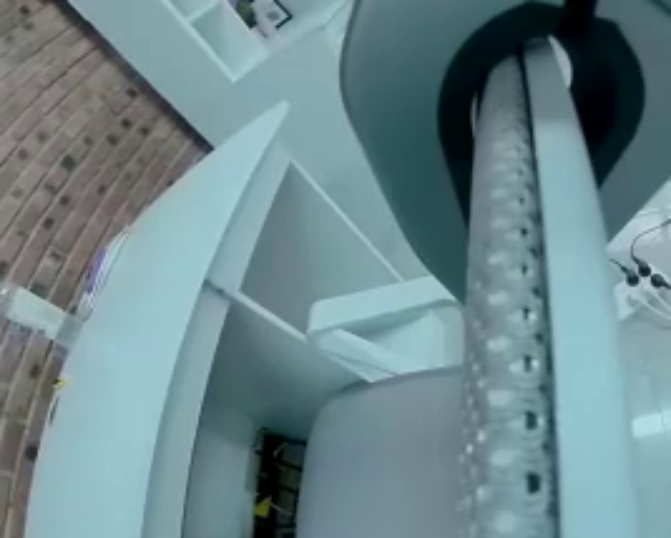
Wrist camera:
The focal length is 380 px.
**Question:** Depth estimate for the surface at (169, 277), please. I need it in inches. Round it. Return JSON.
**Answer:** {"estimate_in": 23}

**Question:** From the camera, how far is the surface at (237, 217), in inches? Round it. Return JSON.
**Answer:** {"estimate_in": 25}

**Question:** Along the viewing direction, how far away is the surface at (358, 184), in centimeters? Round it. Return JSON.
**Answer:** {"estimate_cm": 160}

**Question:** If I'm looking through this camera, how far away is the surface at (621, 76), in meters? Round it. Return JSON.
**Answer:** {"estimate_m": 0.08}

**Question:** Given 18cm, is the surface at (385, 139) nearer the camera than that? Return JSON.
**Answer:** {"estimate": true}

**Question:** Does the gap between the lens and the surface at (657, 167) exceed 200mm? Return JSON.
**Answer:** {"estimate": false}

